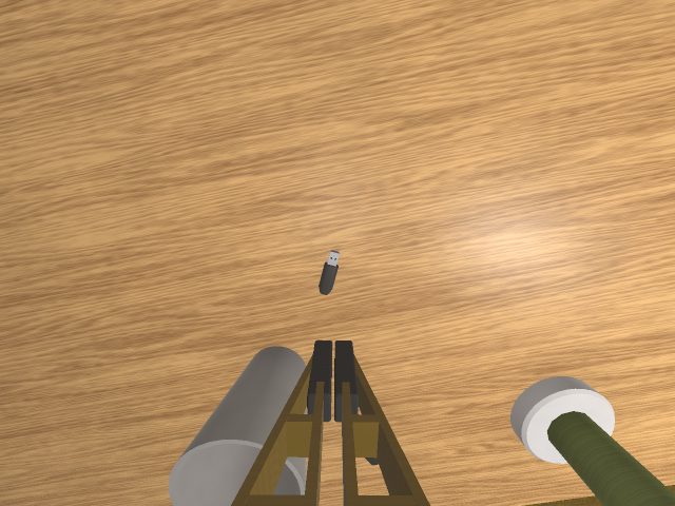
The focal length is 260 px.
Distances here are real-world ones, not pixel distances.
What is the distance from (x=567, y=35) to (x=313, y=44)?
189 mm

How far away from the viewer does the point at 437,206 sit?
0.727 feet

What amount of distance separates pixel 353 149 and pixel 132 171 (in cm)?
18.5

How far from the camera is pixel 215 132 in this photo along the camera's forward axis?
20.8 cm

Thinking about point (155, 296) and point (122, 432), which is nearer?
point (155, 296)

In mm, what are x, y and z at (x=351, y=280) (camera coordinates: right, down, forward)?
(13, 26, 238)

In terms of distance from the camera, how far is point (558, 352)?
255 mm

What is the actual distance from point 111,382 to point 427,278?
0.33 m

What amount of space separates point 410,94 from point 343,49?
0.06 metres

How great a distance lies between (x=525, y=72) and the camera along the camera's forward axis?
7.79 inches

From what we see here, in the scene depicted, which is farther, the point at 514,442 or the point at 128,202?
the point at 514,442

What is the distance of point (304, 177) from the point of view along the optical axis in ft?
0.71

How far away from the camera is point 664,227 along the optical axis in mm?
225

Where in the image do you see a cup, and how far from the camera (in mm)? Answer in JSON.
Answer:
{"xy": [243, 426], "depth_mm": 155}

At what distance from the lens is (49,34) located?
19.3 centimetres

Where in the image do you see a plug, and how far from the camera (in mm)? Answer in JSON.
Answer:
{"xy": [329, 273], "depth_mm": 224}

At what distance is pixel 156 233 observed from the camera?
22.8 cm

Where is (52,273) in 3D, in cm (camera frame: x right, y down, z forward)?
(-26.2, 1.9, 23.7)

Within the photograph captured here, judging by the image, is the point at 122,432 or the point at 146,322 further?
the point at 122,432
